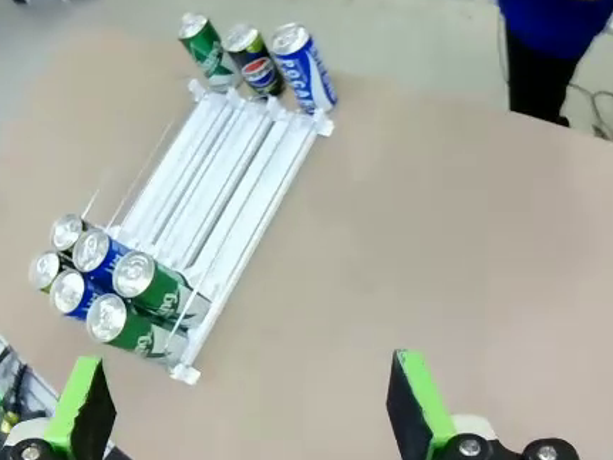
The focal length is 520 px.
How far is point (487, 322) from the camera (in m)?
0.502
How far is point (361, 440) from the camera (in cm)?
49.9
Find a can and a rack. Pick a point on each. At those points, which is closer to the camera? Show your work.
Can: at (293, 47), depth ≈ 60.2 cm
Rack: at (201, 214), depth ≈ 69.9 cm
Comparison: 60.2 < 69.9
Answer: can
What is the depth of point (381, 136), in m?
0.650
